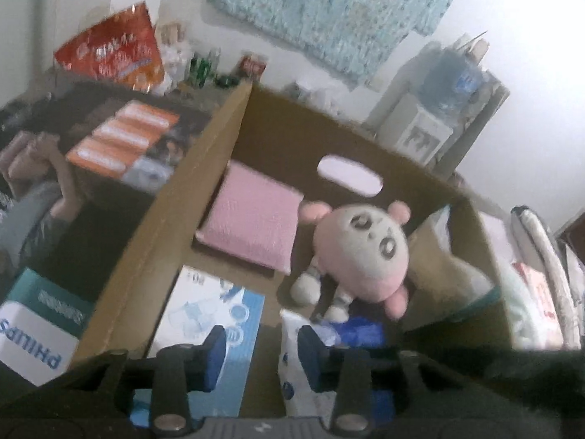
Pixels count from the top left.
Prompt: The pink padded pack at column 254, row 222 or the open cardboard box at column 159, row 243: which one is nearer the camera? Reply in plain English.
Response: The open cardboard box, it seems.

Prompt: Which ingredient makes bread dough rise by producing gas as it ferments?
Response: Yeast

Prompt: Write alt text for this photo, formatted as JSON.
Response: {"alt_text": "A robot gripper over an open cardboard box holding a plush toy and several packages, in a cluttered room."}

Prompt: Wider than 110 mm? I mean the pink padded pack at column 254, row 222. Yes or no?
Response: No

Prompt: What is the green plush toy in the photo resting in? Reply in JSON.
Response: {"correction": "The plush toy is pink and white, not green.", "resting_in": "an open cardboard box"}

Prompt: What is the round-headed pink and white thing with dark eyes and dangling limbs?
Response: It is a plush toy.

